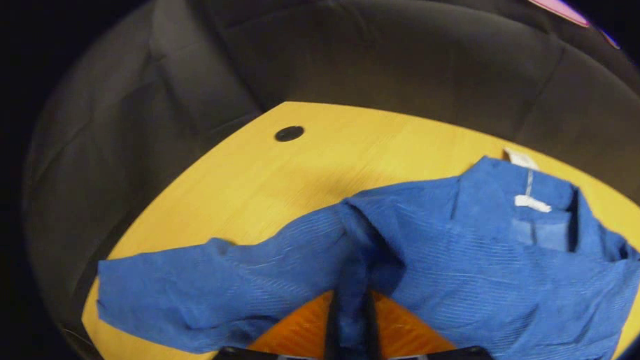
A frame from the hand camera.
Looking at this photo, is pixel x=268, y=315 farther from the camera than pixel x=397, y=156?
no

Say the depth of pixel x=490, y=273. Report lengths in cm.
about 12.5 cm

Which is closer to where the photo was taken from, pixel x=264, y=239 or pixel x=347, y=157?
pixel x=264, y=239

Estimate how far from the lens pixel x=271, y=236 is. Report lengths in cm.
about 21.3 cm

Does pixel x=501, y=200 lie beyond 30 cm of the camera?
no

